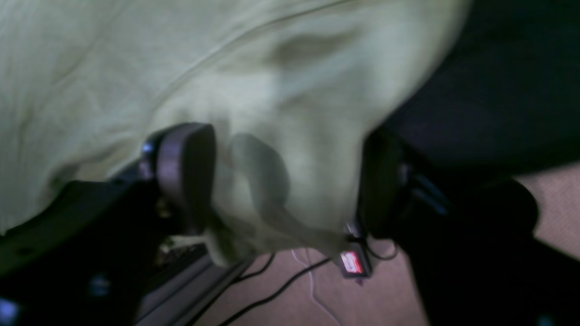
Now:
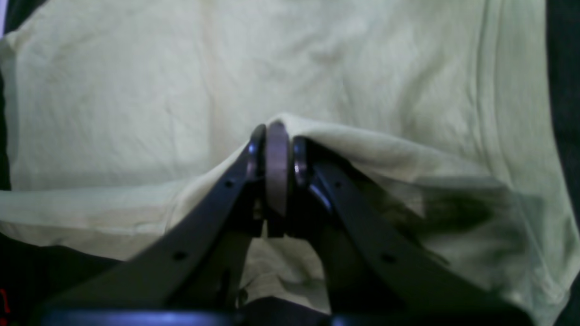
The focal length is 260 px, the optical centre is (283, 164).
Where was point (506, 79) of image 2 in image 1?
out of view
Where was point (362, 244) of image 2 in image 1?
on the gripper
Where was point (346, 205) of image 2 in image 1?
on the gripper
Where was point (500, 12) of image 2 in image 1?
out of view
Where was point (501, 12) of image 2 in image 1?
out of view
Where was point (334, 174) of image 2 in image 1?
on the gripper
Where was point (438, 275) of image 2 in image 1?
on the gripper
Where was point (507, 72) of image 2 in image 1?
out of view
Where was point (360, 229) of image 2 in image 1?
on the gripper
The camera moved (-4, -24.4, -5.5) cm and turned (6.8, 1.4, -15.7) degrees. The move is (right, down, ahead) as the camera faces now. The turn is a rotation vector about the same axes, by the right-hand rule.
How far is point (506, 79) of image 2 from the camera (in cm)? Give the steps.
Same point in image 1: out of view, so can't triangulate
Depth by eye ≈ 13.5 cm
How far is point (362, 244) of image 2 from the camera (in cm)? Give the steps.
Same point in image 1: it moves with the camera, so can't triangulate
Depth by eye ≈ 6.1 cm
